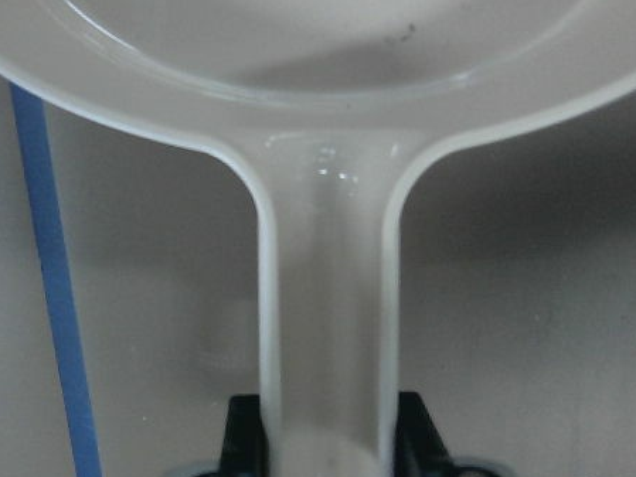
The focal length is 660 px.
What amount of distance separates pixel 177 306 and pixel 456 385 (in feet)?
0.34

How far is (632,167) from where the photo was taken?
8.93 inches

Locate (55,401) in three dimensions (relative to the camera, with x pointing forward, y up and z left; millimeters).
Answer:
(231, -58, 94)

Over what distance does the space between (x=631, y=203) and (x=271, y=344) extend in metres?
0.14

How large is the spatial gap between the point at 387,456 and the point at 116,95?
108 millimetres

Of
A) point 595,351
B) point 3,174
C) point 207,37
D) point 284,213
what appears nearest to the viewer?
point 284,213

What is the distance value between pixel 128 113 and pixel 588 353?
18.0 centimetres

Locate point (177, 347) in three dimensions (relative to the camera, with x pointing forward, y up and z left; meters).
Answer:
(0.229, -0.038, 0.049)

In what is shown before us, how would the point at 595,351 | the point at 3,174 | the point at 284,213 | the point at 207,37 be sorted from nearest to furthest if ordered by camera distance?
the point at 284,213
the point at 207,37
the point at 3,174
the point at 595,351

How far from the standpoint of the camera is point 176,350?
22.9 centimetres

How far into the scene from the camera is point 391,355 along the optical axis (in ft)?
0.51

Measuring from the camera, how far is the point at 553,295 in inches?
9.25

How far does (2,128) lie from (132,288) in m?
0.07

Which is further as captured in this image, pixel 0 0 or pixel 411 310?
pixel 411 310

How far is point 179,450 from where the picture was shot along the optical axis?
0.24 meters

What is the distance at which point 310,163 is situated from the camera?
0.16 meters

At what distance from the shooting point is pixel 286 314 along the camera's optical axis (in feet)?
0.53

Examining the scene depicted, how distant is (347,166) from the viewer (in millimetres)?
164

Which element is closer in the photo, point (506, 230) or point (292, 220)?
point (292, 220)

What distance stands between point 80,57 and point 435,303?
0.454 ft

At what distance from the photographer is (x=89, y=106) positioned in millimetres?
149

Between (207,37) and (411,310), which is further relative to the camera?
(411,310)

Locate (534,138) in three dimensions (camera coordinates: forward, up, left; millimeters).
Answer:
(222, 33, -71)
